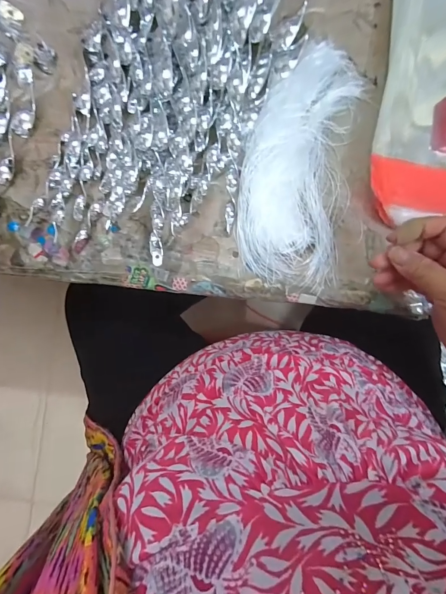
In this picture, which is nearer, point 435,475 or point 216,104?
point 435,475

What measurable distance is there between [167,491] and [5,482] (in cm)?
108.7

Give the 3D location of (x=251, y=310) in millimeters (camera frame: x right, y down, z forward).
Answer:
(89, 42, 1027)

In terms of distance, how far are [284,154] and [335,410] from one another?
10.28 inches

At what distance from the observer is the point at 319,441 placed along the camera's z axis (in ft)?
0.77

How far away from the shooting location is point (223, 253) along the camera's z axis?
1.163 ft

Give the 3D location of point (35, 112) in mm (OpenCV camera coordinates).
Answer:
(-214, -211, 371)

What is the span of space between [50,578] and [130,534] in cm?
4.7

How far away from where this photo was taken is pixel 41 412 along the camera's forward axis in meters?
1.05

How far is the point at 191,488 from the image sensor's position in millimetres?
203

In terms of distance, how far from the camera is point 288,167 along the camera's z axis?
348 millimetres

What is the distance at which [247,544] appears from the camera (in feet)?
0.55

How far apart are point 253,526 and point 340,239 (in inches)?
10.88

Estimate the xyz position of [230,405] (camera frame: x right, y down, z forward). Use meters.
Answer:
(0.007, 0.092, 0.276)

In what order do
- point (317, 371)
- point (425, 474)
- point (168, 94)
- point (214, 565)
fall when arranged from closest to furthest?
1. point (214, 565)
2. point (425, 474)
3. point (317, 371)
4. point (168, 94)

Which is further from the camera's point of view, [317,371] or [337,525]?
[317,371]

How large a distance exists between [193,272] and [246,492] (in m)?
0.22

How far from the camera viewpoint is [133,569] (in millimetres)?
175

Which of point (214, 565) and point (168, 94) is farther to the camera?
point (168, 94)

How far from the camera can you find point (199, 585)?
15.7 centimetres

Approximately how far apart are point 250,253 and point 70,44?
0.33 m

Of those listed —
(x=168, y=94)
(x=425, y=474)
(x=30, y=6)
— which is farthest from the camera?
(x=30, y=6)

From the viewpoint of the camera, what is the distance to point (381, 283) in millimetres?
289
